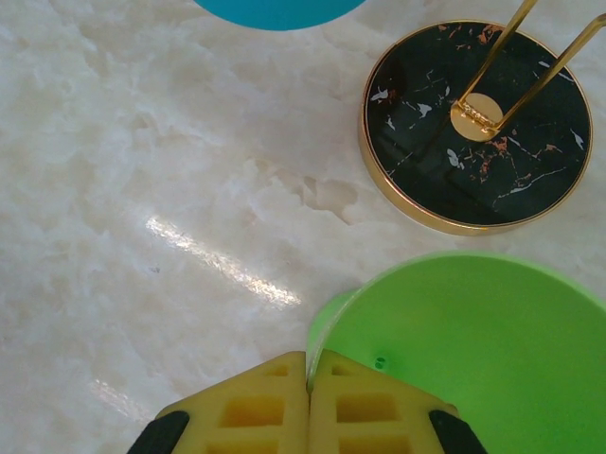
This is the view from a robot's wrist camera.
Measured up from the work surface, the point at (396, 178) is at 2.0cm.
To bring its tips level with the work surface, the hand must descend 15.0cm.
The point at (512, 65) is 2.1cm above the work surface.
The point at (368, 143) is 2.0cm above the work surface.
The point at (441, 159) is 2.0cm above the work surface.
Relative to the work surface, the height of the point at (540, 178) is 2.0cm.
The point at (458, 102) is 2.3cm above the work surface.
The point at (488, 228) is 2.0cm above the work surface.
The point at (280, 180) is 0.0cm above the work surface.
